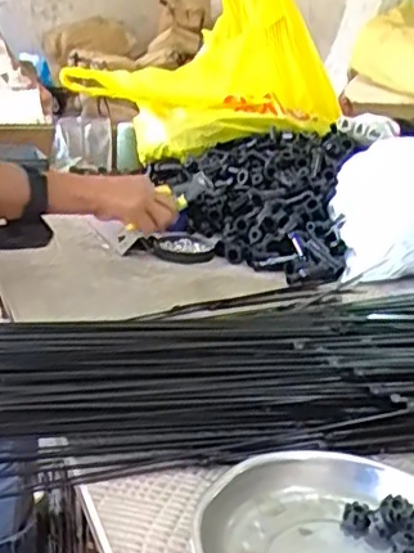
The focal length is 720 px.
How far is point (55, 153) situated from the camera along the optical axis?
4.756 ft

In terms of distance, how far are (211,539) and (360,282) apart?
60.1cm

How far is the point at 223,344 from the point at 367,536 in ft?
0.687

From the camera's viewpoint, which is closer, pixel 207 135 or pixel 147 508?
pixel 147 508

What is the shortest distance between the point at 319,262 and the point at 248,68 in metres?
0.571

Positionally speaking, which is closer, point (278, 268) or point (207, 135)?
point (278, 268)

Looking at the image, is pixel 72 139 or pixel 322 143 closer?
pixel 322 143

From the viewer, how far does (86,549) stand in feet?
4.733

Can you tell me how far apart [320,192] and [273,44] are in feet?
1.305

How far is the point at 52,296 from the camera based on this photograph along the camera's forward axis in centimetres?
100.0

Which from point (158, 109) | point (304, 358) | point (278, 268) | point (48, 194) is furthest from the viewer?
point (158, 109)

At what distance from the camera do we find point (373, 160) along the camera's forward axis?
1199 mm

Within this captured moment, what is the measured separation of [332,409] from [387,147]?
29.44 inches

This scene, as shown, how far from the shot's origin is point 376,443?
1.892ft

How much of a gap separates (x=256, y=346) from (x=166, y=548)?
8.50 inches

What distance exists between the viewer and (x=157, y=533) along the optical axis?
45.7 cm

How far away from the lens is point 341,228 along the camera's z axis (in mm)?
1087

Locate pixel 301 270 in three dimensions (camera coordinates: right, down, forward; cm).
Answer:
(13.0, -0.7, 99.0)

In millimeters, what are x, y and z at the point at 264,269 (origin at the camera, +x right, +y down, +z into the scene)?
(80, -9, 1011)

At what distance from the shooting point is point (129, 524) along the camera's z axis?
0.465 m

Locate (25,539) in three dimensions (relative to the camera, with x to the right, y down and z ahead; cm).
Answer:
(-28.1, 40.5, 107.8)

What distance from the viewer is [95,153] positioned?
4.898ft

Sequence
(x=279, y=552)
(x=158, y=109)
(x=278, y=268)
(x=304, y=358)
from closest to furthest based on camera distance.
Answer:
(x=279, y=552) < (x=304, y=358) < (x=278, y=268) < (x=158, y=109)
